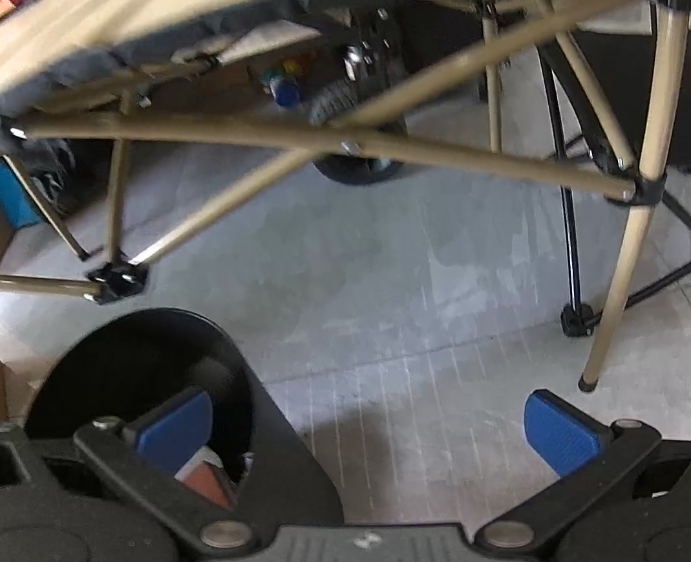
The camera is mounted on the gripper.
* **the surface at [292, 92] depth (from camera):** 1057 mm
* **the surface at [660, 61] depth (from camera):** 220 mm
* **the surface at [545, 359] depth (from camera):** 551 mm
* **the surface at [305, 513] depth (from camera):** 343 mm
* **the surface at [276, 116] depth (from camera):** 1061 mm
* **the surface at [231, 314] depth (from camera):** 709 mm
